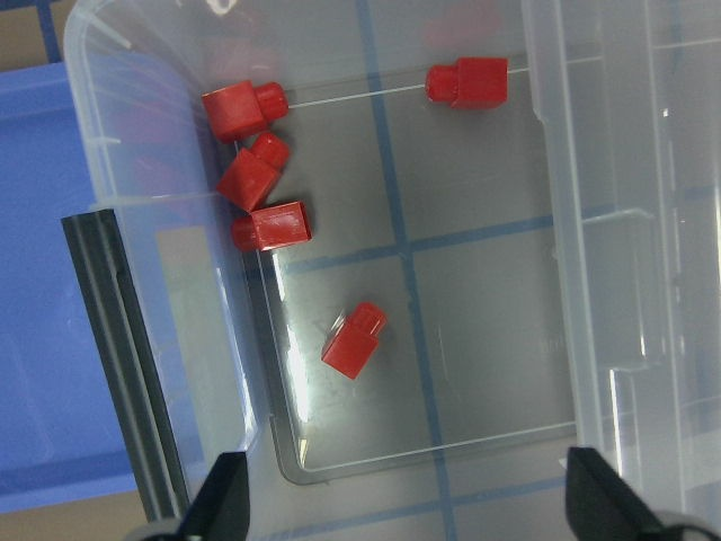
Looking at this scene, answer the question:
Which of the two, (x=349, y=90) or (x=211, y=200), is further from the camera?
(x=349, y=90)

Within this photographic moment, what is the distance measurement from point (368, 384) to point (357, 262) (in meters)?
0.10

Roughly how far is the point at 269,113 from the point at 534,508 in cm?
40.5

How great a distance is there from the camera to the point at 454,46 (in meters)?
0.38

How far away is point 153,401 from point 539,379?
0.32m

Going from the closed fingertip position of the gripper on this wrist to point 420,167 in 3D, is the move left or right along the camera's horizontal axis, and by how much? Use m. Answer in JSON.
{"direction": "right", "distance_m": 0.034}

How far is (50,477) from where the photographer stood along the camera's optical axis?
0.43 metres

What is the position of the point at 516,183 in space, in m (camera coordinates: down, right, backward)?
(-0.073, 0.125, -0.427)

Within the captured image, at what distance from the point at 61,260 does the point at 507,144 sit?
0.37 m

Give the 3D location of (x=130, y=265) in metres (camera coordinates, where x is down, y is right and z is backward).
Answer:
(-0.003, -0.109, -0.245)

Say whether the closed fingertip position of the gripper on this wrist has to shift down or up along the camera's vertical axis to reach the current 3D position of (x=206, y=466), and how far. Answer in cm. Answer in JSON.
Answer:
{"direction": "down", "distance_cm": 5.1}

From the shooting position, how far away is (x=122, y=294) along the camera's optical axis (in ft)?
0.81

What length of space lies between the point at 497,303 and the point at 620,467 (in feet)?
0.57

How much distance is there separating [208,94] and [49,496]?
0.34 metres

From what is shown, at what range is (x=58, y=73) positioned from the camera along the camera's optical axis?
0.37m

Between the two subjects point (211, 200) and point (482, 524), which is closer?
point (211, 200)

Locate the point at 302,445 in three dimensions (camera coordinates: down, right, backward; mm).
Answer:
(148, -52, -446)

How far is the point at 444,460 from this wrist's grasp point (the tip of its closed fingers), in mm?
319

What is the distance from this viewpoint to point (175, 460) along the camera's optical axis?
0.848 ft

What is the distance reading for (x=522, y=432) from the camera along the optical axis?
0.46 metres

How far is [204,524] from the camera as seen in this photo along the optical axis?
4.35 inches

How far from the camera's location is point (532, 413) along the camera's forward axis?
17.89 inches

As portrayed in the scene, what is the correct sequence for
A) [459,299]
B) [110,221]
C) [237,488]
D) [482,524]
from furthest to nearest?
[482,524]
[459,299]
[110,221]
[237,488]

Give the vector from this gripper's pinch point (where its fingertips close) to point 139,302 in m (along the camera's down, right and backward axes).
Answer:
(-0.043, -0.119, -0.087)

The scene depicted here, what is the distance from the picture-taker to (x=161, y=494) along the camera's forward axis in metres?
0.26

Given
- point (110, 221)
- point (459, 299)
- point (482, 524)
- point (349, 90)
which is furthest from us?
point (482, 524)

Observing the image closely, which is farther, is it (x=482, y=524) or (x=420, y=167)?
(x=482, y=524)
